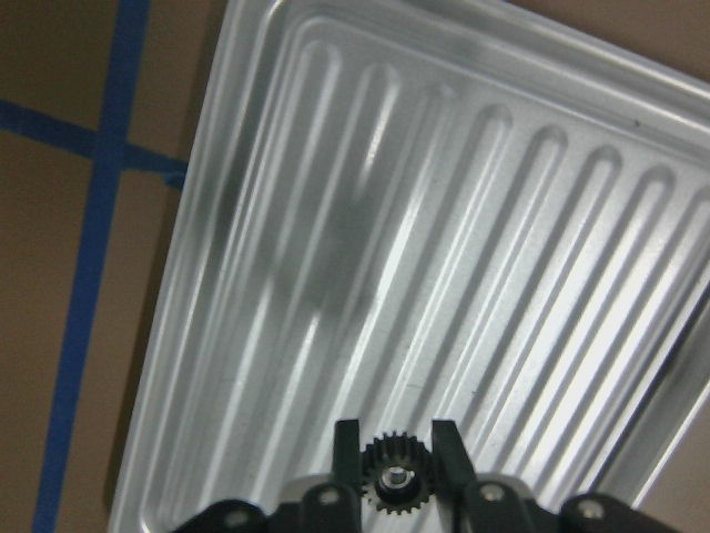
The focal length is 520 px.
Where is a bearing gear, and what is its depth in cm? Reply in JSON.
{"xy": [397, 478], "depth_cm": 14.0}
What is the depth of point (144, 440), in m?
0.207
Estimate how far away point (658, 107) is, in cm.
17.0
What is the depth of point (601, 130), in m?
0.173
